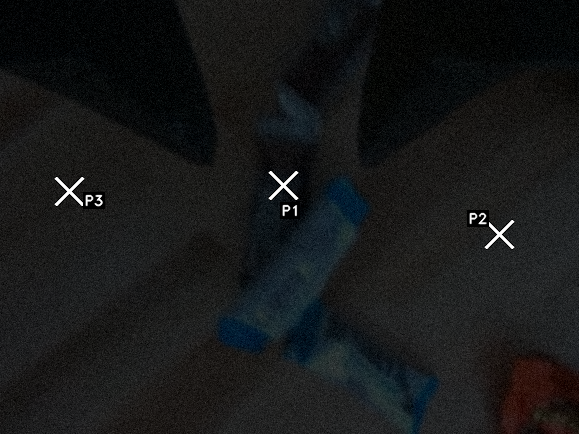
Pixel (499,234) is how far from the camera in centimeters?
20.9 centimetres
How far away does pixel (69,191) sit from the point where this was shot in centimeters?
19.7 centimetres
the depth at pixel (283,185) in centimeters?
19.2 centimetres
